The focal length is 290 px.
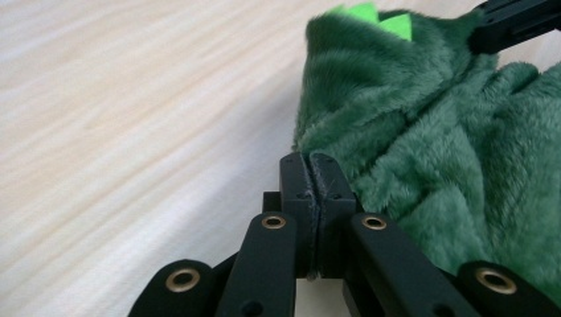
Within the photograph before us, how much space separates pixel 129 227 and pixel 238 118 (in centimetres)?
9.9

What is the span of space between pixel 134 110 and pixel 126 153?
1.42 inches

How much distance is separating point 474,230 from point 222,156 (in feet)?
0.467

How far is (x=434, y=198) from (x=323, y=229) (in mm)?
40

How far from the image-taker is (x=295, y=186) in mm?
87

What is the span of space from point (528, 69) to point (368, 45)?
8.4 cm

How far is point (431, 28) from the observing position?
140 mm

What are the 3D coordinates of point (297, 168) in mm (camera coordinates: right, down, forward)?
(6, 3, 98)

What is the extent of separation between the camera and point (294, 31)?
0.867 ft

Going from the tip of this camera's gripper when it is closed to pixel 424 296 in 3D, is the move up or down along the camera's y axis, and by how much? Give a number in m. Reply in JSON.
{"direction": "down", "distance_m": 0.017}

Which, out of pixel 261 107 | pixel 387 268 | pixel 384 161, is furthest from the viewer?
pixel 261 107

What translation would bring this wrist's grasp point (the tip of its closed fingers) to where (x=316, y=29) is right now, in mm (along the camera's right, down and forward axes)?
(8, -69, 23)

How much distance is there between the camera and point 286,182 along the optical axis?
90mm

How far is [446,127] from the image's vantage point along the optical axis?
0.370ft

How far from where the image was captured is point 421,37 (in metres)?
0.135

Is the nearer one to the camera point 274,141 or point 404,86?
point 404,86

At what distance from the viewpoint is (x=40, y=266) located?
14.6 centimetres

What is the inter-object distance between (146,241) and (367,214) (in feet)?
0.426

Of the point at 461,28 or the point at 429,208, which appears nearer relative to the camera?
the point at 429,208

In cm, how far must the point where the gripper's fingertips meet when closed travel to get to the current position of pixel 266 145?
8.8

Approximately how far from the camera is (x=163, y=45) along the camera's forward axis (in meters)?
0.237

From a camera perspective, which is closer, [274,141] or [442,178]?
[442,178]

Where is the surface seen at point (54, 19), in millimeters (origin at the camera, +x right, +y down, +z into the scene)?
(-190, -118, 240)

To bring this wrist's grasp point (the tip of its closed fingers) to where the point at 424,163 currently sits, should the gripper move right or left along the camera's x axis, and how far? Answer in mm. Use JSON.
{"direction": "right", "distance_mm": 40}

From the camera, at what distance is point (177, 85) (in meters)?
0.217

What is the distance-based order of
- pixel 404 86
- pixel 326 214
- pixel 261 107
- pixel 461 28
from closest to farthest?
pixel 326 214 < pixel 404 86 < pixel 461 28 < pixel 261 107

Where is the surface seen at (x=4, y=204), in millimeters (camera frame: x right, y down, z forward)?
(-154, 25, 159)
